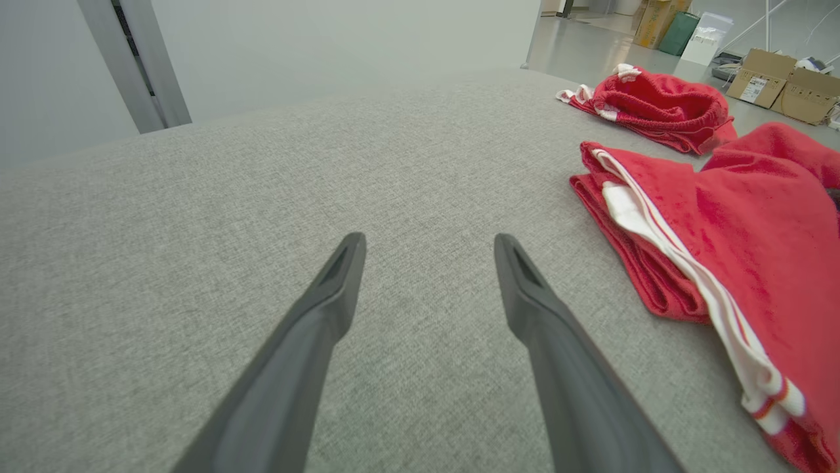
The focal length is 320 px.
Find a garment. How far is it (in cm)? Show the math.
Pixel: (672, 109)
Edges: (639, 133), (664, 74)
Size in the image = sqrt((664 - 639)^2 + (133 - 74)^2) = 64 px
Actual size ≈ 6.1 cm
Distance from the camera = focal length * actual size / size in the image = 320 * 6.1 / 64 = 30.5 cm
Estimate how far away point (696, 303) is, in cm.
15.0
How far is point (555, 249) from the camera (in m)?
0.18
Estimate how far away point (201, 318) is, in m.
0.13
